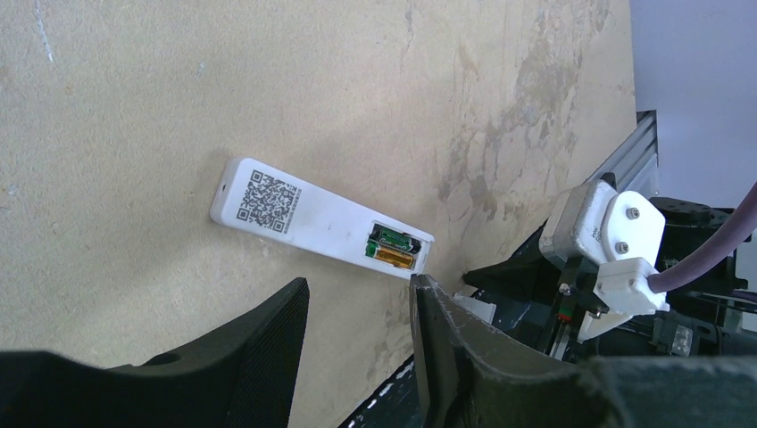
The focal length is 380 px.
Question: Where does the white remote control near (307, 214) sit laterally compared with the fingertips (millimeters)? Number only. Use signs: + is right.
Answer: -34

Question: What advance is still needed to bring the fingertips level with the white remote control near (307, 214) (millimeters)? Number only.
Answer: 60

